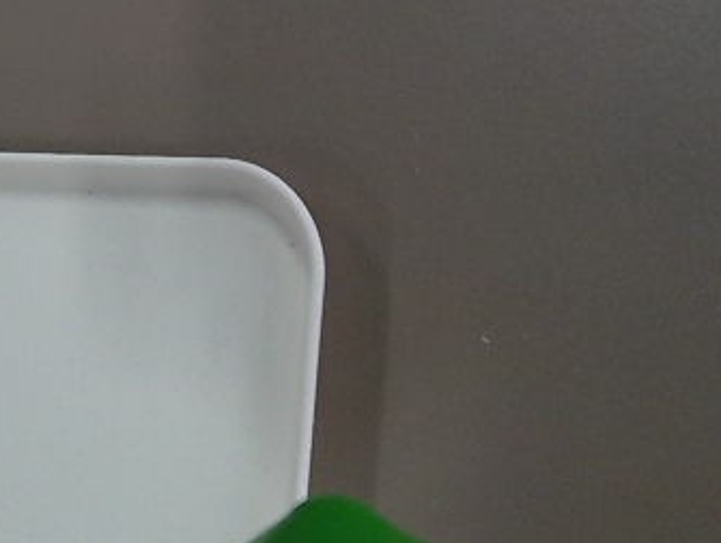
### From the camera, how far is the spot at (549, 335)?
about 285 millimetres

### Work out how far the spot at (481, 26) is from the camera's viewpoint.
about 298 millimetres

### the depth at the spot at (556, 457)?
about 282 millimetres

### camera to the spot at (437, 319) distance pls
about 292 millimetres

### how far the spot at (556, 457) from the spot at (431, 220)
about 74 millimetres

